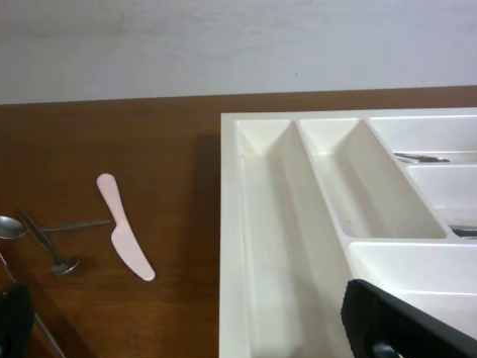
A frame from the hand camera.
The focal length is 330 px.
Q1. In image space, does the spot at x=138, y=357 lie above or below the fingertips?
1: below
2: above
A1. 1

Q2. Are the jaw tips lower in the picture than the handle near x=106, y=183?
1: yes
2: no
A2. 1

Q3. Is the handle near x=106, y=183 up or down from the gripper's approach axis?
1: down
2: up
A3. 1

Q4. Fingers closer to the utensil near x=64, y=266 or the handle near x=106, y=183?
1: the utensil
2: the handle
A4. 1

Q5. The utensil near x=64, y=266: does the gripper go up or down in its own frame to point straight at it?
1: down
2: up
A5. 1

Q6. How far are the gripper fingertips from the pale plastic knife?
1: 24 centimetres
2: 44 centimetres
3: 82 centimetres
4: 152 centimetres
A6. 1

